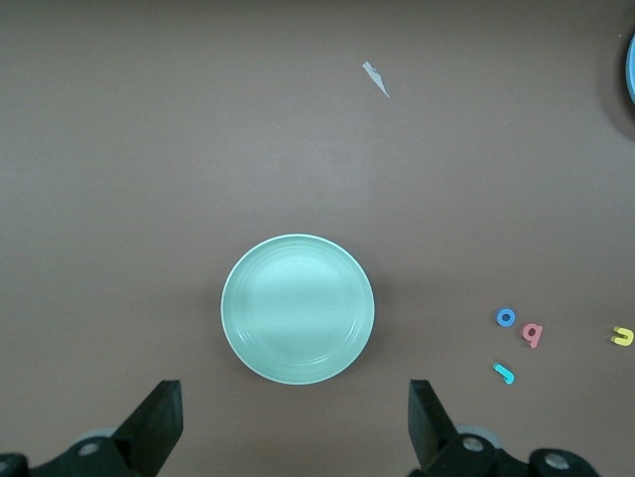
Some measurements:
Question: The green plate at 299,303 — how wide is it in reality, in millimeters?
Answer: 196 mm.

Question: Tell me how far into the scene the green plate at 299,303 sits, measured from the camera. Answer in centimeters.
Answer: 51.6 cm.

